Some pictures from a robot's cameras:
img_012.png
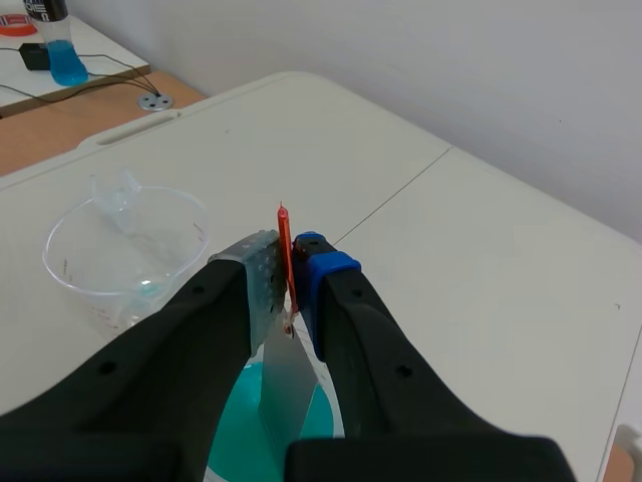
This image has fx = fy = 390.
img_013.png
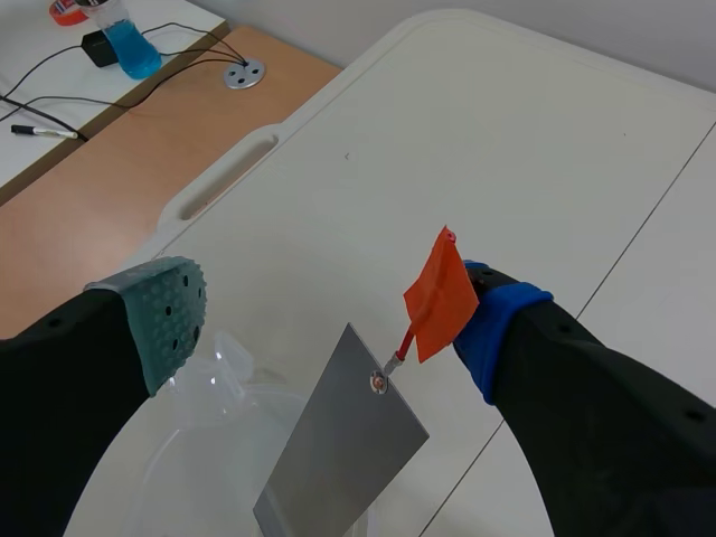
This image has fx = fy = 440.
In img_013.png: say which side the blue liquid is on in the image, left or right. Left
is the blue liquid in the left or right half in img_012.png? Left
